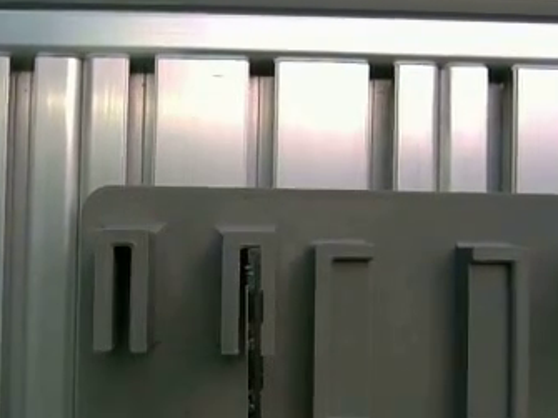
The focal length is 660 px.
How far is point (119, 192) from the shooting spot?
20.5 centimetres

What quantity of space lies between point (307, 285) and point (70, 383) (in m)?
0.082

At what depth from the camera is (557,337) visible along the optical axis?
219 millimetres

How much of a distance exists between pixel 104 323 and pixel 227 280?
39mm

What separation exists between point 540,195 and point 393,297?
0.058 m

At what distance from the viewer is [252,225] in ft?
0.688

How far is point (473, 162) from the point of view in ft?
0.742

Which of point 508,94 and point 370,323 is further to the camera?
point 508,94

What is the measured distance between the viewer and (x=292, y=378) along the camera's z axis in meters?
0.207

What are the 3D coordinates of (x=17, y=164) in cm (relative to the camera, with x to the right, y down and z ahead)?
(-8.5, -1.5, 20.9)

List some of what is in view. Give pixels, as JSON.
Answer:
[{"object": "ram", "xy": [254, 370]}]

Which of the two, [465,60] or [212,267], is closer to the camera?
[212,267]

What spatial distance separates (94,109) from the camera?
0.697 feet

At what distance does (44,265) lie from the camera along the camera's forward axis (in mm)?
207

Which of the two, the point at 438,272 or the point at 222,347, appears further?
the point at 438,272

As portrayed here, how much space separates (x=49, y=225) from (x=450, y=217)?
129mm

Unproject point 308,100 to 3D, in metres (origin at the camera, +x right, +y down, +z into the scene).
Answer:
(0.009, -0.035, 0.221)

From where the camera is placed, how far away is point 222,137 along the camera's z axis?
21.6 cm
